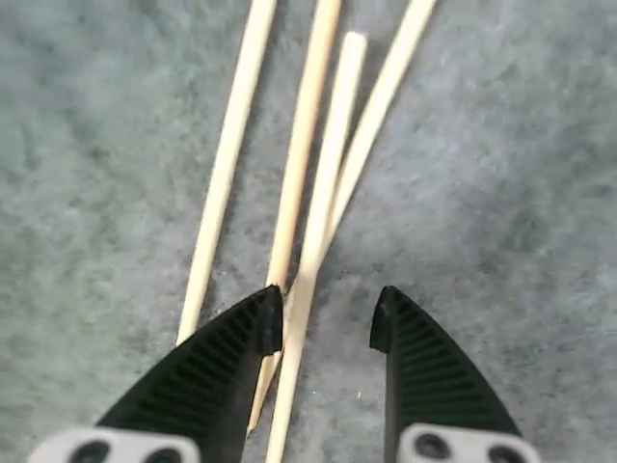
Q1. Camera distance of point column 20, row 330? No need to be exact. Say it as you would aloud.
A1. One hundred thirty-six millimetres.

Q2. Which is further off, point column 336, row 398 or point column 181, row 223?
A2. Point column 336, row 398.

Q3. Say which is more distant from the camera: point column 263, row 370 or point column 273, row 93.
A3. Point column 263, row 370.

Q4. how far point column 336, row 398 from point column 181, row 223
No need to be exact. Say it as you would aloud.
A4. Eighty millimetres.

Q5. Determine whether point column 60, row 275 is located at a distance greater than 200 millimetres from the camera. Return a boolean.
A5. False

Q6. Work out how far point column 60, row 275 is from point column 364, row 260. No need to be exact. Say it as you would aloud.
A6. Ninety-two millimetres.

